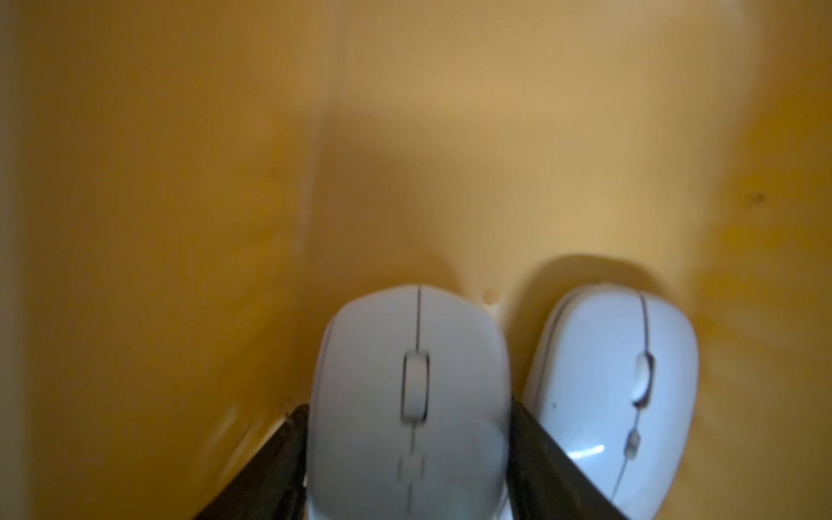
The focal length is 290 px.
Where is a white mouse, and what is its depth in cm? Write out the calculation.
Position in the image: (411, 407)
Edge pixels: (311, 402), (510, 402)
Size in the image = 510 − 311 = 199 px
True size ≈ 5.4 cm
Distance = focal length × true size / size in the image = 290 × 5.4 / 199 = 7.9 cm
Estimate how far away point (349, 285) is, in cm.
10.2
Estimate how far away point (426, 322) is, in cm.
8.2
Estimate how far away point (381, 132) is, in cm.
9.3
